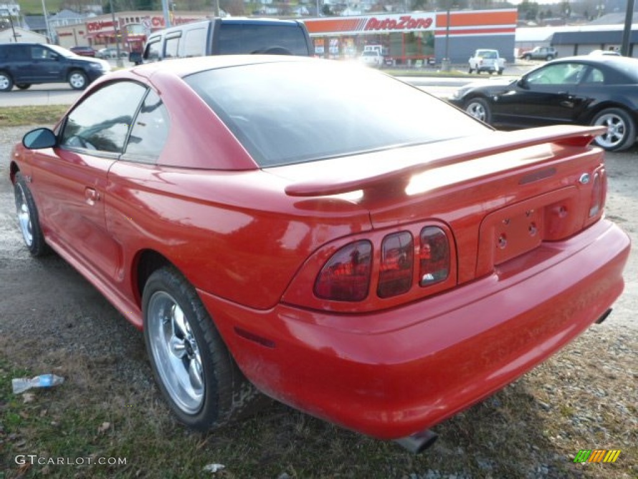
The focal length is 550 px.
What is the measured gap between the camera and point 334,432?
2391mm

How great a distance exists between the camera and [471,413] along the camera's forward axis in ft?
8.14

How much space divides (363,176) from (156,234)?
3.43 feet

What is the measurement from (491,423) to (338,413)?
101 cm

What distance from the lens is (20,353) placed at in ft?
9.85

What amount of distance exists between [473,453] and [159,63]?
246cm

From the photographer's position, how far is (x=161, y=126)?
250 centimetres

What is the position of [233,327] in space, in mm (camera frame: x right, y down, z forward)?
(-308, 317, 1962)

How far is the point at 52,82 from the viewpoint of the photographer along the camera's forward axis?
20.1 metres

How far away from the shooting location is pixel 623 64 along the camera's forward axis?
28.8 feet

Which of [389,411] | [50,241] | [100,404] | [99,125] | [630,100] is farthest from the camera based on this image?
[630,100]

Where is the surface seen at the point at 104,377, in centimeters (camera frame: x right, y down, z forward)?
(-109, 71, 279)

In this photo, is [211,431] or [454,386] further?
[211,431]

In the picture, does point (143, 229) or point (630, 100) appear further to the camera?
point (630, 100)

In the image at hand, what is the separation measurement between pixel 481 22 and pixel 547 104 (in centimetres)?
4591

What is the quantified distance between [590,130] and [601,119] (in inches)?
289

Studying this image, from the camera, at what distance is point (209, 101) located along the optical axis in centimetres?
239

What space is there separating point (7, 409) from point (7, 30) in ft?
281

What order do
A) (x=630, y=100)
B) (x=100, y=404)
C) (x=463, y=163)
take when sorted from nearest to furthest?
1. (x=463, y=163)
2. (x=100, y=404)
3. (x=630, y=100)

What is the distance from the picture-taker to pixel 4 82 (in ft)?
65.1

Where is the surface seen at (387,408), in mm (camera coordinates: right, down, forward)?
(211, 523, 1687)

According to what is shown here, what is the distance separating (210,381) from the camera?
7.07 feet
